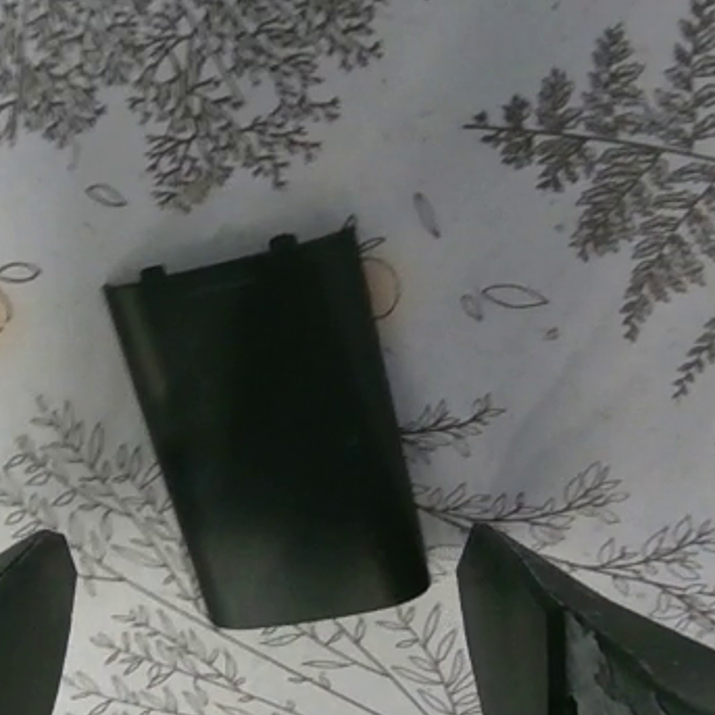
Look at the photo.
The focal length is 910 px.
Question: Do you know how wide the small black cover is (cm)? Roughly is fine.
Answer: 4 cm

Question: Distance of the small black cover from the lens (cm)? Roughly is fine.
Answer: 14 cm

